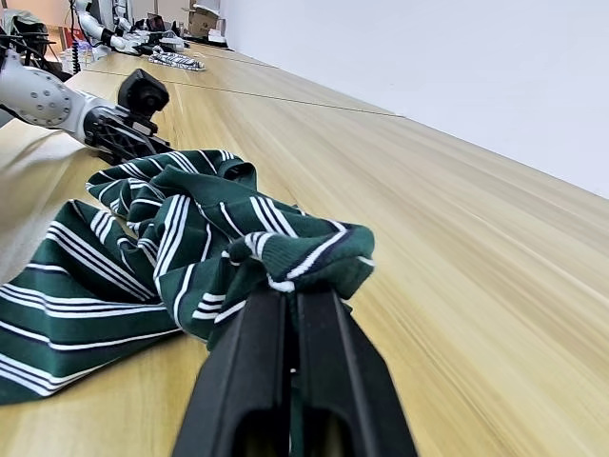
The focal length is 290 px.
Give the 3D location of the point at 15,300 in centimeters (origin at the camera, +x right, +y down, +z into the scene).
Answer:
(-15.5, 2.9, 15.4)

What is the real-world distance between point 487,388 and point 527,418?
2.5 cm

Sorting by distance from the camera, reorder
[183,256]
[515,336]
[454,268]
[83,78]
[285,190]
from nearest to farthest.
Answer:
[183,256], [515,336], [454,268], [285,190], [83,78]

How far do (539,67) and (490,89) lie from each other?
0.105 meters

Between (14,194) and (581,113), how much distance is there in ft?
2.897

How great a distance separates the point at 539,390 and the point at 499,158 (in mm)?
651

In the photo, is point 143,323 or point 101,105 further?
point 101,105

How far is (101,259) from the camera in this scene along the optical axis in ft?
0.536

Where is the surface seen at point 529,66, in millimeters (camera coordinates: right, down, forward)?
(481, -384, 609)

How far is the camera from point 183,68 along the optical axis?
3.439 feet

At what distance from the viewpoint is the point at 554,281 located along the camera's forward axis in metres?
0.299

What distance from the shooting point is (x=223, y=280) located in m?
0.107

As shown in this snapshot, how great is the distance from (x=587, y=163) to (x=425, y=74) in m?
0.479

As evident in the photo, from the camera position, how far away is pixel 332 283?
3.30 inches

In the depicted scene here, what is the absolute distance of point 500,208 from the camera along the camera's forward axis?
435 millimetres

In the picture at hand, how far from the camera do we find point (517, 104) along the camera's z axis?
25.44 inches

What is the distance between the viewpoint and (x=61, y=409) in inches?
5.36

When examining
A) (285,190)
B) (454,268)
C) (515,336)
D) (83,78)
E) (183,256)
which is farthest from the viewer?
(83,78)

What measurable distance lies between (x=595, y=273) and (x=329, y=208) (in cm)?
31.0

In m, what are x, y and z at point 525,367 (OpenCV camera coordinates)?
(0.157, 0.085, 0.203)

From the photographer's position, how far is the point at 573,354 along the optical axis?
0.220 metres

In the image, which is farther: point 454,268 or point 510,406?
point 454,268

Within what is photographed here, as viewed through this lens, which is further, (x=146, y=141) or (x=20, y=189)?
(x=146, y=141)
